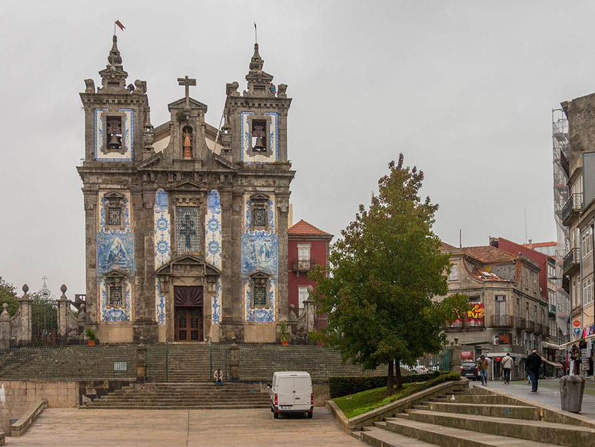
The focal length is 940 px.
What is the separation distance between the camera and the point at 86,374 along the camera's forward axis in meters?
41.8

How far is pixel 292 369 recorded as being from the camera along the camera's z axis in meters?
43.9

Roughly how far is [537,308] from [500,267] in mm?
5585

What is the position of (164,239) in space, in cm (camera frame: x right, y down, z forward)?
(-748, 91, 5316)

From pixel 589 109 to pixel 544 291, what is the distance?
34230 mm

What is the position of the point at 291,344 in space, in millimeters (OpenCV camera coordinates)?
(-335, 6717, 52311)

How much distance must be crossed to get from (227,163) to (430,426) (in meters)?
32.1

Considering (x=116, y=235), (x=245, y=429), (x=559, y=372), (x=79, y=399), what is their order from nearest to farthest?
(x=245, y=429), (x=79, y=399), (x=116, y=235), (x=559, y=372)

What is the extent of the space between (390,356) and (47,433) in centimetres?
1163

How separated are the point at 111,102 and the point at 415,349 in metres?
28.4

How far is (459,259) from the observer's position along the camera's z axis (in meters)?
66.6

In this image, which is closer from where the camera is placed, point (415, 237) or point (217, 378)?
point (415, 237)

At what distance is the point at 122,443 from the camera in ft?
88.3

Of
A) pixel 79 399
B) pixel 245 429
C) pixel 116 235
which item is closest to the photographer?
pixel 245 429

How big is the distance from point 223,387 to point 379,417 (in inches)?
486

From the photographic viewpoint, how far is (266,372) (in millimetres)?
43178

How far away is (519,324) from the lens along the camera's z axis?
218 ft

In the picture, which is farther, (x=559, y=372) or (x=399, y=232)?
(x=559, y=372)

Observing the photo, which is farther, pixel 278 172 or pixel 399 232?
pixel 278 172

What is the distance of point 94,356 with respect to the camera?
1752 inches

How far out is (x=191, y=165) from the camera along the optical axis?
176 ft

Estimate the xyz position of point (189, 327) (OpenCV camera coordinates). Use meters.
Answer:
(-6.06, 5.83, 53.02)

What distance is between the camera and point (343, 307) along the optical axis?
32794 millimetres
